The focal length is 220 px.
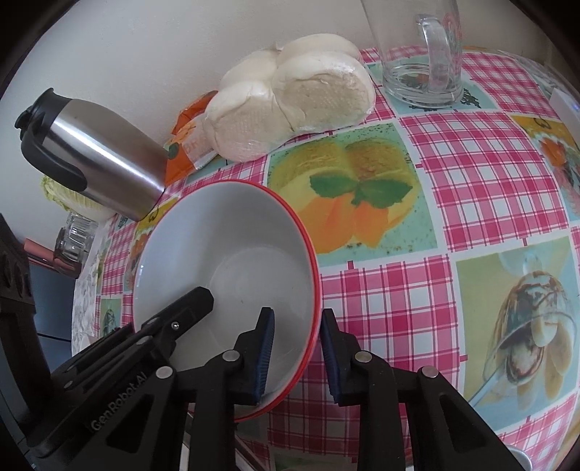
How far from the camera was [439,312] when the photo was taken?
10.2cm

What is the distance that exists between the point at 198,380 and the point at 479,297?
5.60 inches

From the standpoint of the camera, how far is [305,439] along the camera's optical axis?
0.108m

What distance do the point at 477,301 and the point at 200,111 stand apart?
1.126ft

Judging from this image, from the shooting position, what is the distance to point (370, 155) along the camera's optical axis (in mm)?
143

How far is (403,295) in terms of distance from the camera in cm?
11.3

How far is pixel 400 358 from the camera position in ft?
0.341

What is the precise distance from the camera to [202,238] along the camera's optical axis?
135 millimetres

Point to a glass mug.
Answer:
(421,54)

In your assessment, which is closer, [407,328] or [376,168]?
[407,328]

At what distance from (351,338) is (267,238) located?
7.9 centimetres

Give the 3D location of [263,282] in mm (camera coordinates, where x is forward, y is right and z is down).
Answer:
(142, -20, 17)

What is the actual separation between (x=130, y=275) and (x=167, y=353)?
215 mm

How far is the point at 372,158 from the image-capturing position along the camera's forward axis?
0.142m

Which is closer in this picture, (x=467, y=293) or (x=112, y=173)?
(x=467, y=293)

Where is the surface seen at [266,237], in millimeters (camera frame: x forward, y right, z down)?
(137, -17, -11)

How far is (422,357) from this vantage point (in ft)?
0.322

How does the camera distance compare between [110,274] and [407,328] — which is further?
[110,274]
